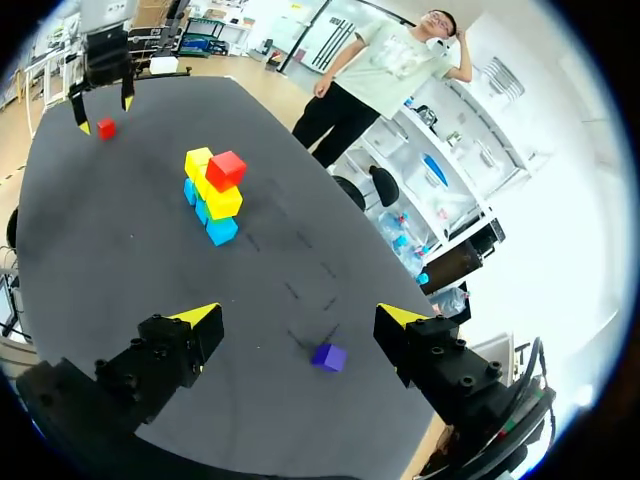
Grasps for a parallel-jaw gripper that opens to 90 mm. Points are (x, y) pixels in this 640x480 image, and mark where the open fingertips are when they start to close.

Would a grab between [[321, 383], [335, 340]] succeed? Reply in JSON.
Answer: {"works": true}

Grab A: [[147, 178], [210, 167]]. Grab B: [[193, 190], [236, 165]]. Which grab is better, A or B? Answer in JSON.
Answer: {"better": "B", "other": "finger_hits_object"}

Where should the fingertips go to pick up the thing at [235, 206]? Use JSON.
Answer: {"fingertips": [[194, 190], [250, 179]]}

